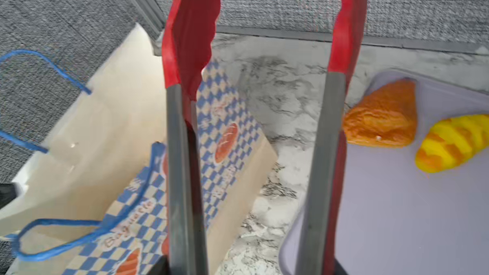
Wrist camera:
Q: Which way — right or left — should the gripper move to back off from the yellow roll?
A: left
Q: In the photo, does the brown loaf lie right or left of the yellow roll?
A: left
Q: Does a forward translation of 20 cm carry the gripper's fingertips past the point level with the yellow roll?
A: no
